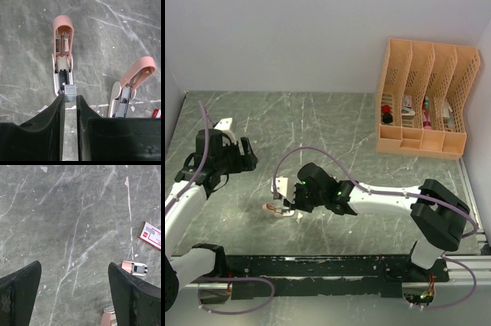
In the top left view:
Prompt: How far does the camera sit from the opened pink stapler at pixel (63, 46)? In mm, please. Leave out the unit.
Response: 184

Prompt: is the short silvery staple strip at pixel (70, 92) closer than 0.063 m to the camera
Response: No.

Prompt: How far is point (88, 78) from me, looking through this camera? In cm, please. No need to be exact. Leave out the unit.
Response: 23

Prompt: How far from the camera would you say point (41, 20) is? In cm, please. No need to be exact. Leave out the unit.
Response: 21

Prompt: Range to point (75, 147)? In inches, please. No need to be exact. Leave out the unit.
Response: 9

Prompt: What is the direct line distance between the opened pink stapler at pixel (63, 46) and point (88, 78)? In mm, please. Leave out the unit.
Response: 67

